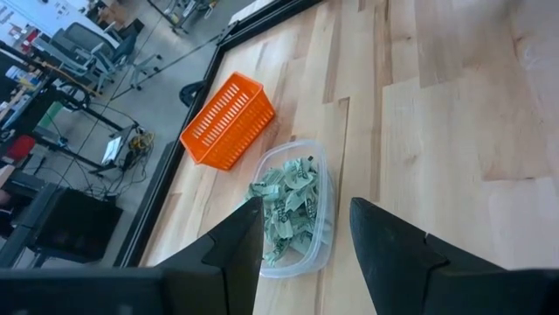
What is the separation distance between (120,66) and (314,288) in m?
4.95

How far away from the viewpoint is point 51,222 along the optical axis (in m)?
2.29

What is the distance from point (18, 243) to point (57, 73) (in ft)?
5.11

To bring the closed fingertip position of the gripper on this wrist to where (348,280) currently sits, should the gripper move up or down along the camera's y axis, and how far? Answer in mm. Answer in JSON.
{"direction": "down", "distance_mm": 91}

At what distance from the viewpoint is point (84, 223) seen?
248.1cm

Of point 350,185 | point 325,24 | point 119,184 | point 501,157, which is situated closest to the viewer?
point 501,157

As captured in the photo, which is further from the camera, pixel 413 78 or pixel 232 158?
pixel 232 158

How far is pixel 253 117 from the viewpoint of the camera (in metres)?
0.43

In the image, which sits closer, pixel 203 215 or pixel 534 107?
pixel 534 107

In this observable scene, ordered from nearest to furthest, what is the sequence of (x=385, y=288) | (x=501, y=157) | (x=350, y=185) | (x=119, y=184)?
1. (x=385, y=288)
2. (x=501, y=157)
3. (x=350, y=185)
4. (x=119, y=184)

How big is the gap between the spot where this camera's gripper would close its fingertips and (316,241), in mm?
153

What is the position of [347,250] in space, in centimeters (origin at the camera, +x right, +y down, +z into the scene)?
(6.3, 8.7, 27.4)

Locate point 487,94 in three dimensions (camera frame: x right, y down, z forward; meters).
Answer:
(0.197, -0.064, 0.269)

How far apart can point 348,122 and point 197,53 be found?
376.1 cm

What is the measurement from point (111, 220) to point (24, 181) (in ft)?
3.03

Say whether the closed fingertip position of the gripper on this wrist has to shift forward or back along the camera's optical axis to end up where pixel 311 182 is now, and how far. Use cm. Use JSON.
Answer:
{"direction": "forward", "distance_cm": 18.3}

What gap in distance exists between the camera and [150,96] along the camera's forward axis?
12.900ft

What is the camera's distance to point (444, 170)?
0.847ft

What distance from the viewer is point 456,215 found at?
0.23m

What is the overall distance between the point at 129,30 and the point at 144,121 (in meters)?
1.79

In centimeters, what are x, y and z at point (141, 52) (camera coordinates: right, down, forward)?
(-248.8, -190.2, 495.4)

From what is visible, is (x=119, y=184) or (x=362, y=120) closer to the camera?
(x=362, y=120)

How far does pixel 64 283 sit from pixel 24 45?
4607mm

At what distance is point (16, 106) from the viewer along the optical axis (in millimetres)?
2438

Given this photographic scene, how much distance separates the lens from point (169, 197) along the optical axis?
0.52 meters

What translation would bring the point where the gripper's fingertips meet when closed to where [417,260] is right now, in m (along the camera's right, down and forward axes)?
(0.020, 0.003, -0.047)

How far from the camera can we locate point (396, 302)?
0.240ft
